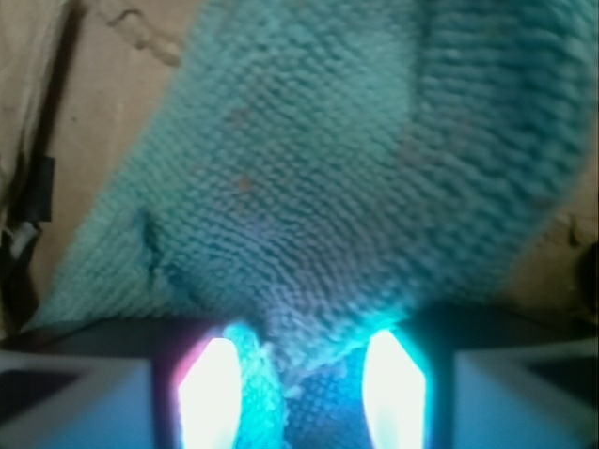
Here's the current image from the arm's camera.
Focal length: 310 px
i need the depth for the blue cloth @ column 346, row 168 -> 0.052 meters
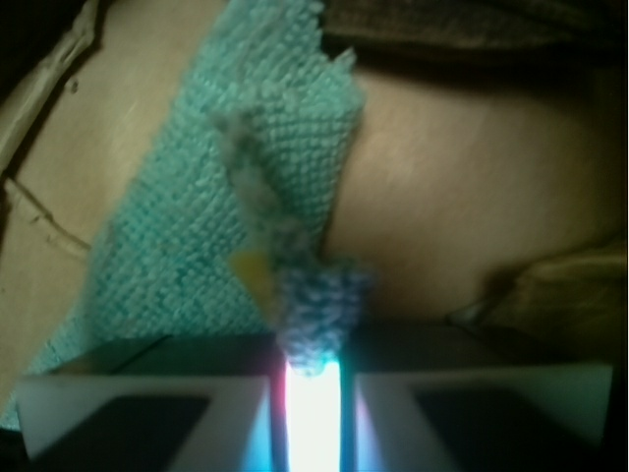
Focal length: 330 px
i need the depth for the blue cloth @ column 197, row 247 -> 0.061 meters
